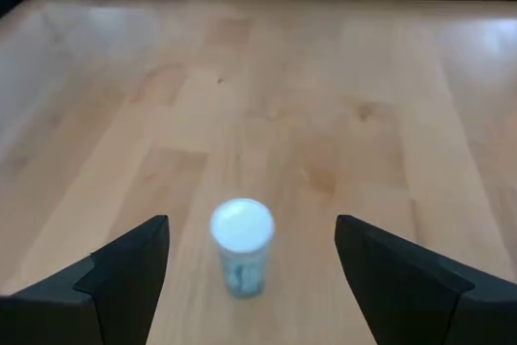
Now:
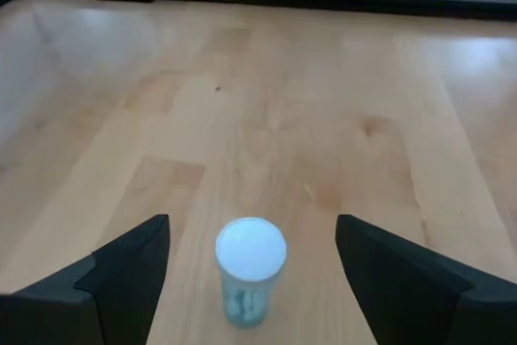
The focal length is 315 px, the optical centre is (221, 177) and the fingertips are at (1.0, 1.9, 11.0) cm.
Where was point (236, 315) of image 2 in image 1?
[235, 286]
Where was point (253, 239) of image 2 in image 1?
[244, 216]
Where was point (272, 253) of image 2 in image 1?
[260, 227]
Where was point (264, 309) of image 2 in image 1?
[261, 281]
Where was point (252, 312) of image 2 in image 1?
[250, 283]
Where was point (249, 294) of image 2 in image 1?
[247, 269]
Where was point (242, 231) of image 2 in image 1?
[234, 209]
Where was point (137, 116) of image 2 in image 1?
[144, 108]
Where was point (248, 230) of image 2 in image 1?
[239, 208]
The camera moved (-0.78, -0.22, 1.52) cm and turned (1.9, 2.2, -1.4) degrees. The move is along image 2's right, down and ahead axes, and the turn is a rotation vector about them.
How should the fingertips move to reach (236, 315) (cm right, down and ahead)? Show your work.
Same point in image 1: (235, 286)
Lens distortion: small
Without the rotation = (235, 286) rotated by (-1.9, -2.2, 1.4) degrees = (220, 298)
Disparity in y = 298 - 315 = -17 px
Pixels from centre = 298 - 177 = 121 px
Depth = (focal length × move down - pixels from centre × move ahead) / disparity = (315 × (-0.22) - 121 × 1.52) / (-17) = (-69.3 - 183.92) / (-17) = -253.22 / (-17) = 14.9 cm
Right of the camera = (x - centre x) × depth / focal length = (236 - 221) × 14.9 / 315 = 0.7 cm
Down from the camera = (y - centre y) × depth / focal length = (315 - 177) × 14.9 / 315 = 6.5 cm
From the fingertips = (right, down, depth) - fingertips = (0.7, 6.5, 14.9) - (1.0, 1.9, 11.0) = (-0.3, 4.6, 3.9) cm
Between the fingers? no
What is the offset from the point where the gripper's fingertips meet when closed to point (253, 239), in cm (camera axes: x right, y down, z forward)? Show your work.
Same point in image 1: (244, 216)
Lens distortion: small
Without the rotation = (244, 216) rotated by (-1.9, -2.2, 1.4) degrees = (231, 227)
Disparity in x = 231 - 253 = -22 px
Pixels from centre = 231 - 221 = 10 px
Depth = (focal length × move right - pixels from centre × move ahead) / disparity = (315 × (-0.78) - 10 × 1.52) / (-22) = (-245.7 - 15.2) / (-22) = -260.9 / (-22) = 11.9 cm
Right of the camera = (x - centre x) × depth / focal length = (253 - 221) × 11.9 / 315 = 1.2 cm
Down from the camera = (y - centre y) × depth / focal length = (239 - 177) × 11.9 / 315 = 2.3 cm
From the fingertips = (right, down, depth) - fingertips = (1.2, 2.3, 11.9) - (1.0, 1.9, 11.0) = (0.2, 0.4, 0.9) cm
Between the fingers? maybe
